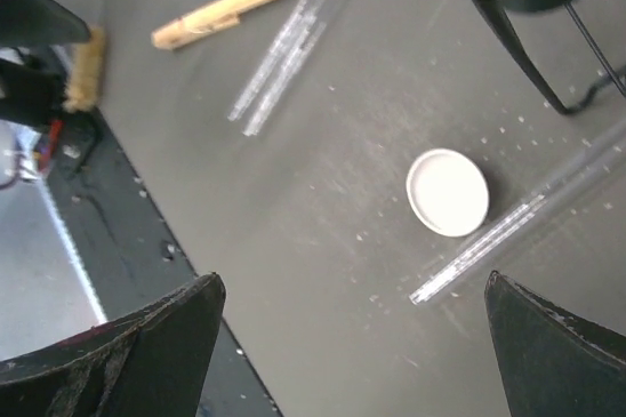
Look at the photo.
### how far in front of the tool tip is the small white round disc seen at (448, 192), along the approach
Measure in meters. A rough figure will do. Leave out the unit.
0.10

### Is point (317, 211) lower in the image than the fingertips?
No

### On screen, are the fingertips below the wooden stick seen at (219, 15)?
Yes

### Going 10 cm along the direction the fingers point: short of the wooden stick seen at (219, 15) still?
Yes

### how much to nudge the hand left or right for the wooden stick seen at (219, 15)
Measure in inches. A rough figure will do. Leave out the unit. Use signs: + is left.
5

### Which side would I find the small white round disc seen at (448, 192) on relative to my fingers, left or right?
right

